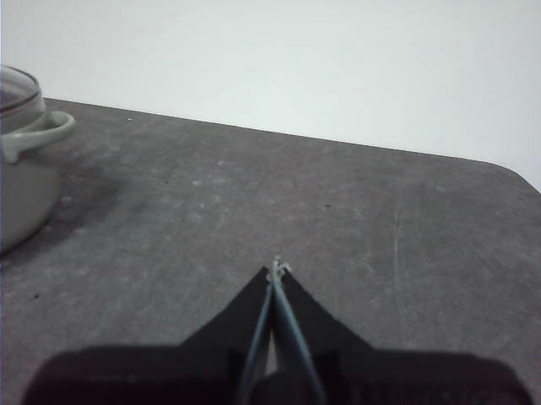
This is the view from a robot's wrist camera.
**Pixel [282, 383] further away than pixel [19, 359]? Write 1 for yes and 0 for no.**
0

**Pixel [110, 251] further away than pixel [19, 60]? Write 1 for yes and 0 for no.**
0

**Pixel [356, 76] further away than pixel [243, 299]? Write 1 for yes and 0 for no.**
1

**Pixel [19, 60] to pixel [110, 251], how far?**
That's roughly 0.596 metres.

